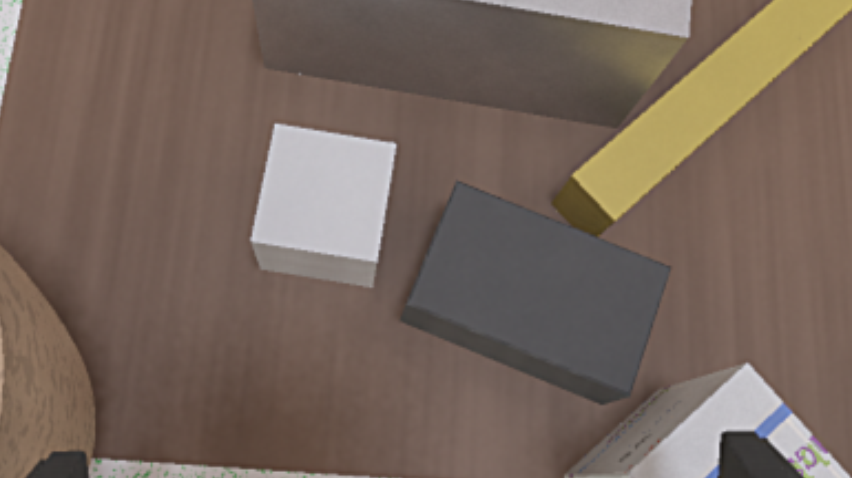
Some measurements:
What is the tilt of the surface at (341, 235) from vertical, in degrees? 90
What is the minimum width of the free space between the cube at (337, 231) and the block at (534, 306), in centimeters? 1.0
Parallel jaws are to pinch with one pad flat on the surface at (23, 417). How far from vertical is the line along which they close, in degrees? 88
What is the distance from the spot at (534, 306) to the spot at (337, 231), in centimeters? 5.0
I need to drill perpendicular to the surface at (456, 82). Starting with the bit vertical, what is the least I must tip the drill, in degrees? 90
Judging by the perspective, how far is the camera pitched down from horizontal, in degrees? 75
